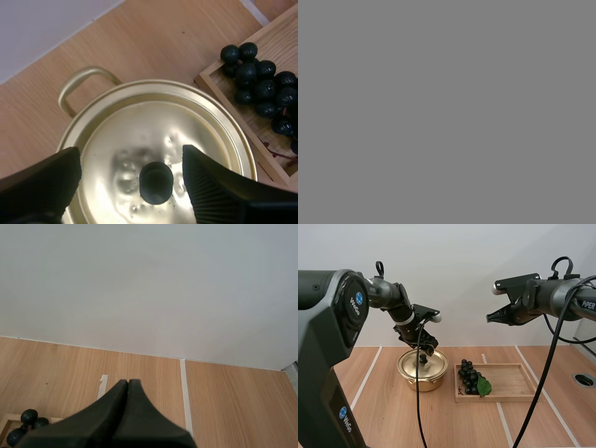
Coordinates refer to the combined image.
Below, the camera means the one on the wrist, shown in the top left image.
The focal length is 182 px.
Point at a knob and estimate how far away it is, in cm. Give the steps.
Pixel: (156, 182)
Edge pixels: (156, 161), (156, 204)
Apparent span = 204 - 161 = 43 px
Real span ≈ 2.8 cm
Depth = focal length × real span / apparent span = 182 × 2.8 / 43 = 11.9 cm
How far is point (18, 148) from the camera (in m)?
0.225
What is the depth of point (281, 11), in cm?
25.1
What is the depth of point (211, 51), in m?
0.244
